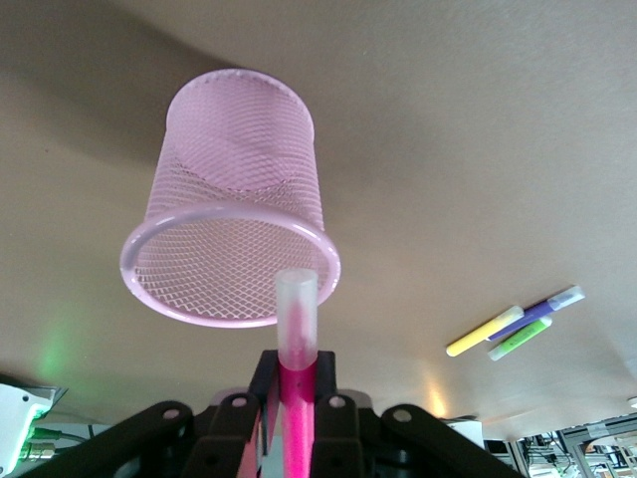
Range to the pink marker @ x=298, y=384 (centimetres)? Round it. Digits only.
15
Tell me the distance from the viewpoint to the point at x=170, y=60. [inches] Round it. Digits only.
7
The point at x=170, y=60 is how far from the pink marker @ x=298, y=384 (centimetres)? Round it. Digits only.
16
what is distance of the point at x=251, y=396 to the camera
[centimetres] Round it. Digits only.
12
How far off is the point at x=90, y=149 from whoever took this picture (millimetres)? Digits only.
217
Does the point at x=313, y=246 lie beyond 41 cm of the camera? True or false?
False.
